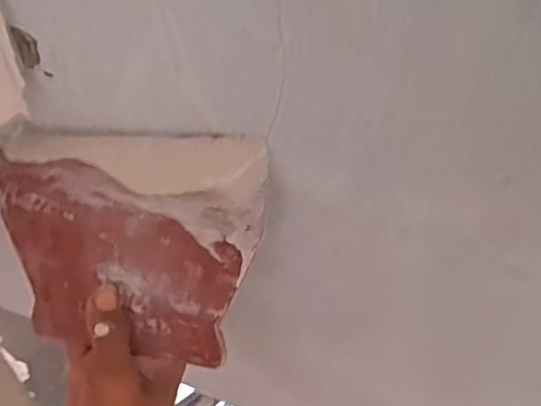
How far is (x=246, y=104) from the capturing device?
36.5 centimetres

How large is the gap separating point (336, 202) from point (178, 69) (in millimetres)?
118

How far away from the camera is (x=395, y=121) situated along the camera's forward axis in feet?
1.057

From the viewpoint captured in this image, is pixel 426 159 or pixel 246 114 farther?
pixel 246 114

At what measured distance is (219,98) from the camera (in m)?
0.371

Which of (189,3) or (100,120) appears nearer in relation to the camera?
(189,3)

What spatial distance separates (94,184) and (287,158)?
0.141 m

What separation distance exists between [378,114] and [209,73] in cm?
10.1

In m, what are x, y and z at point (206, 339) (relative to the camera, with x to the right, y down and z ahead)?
(-0.039, 0.083, 0.401)

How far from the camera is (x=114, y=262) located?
434mm

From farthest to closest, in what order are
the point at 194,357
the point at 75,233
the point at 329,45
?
the point at 75,233
the point at 194,357
the point at 329,45

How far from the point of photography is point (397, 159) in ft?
1.104

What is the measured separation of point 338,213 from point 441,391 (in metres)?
0.175

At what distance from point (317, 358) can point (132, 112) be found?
0.240 meters

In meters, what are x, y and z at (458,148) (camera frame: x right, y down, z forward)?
(0.091, -0.026, 0.315)

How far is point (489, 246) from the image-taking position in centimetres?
34.6

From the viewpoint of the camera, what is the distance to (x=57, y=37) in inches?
15.70

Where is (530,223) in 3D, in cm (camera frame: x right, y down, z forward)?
(12.9, 1.0, 32.1)

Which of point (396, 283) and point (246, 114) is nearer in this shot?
point (246, 114)

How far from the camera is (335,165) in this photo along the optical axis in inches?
14.16

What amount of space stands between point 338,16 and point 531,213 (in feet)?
0.439

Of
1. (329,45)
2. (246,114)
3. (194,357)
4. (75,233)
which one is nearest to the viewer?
(329,45)

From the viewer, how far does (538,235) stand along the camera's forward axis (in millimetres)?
324
